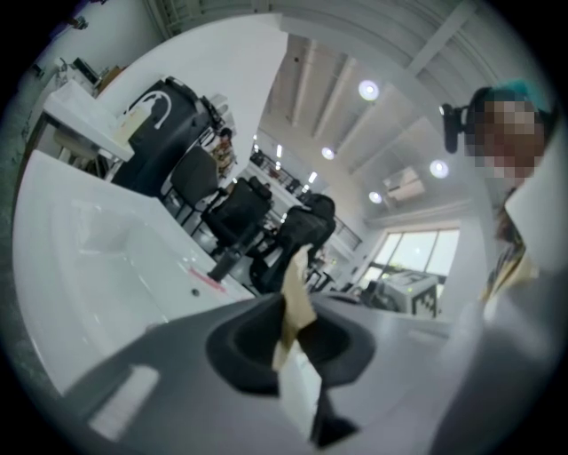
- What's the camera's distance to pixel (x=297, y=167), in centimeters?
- around 605.1 cm
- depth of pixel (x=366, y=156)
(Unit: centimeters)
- around 514.4 cm
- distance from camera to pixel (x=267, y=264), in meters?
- around 0.930 m
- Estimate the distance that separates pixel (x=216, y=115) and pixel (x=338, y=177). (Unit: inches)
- around 247.5 in
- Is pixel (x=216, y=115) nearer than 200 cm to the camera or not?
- yes
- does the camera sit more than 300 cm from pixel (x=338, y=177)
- yes
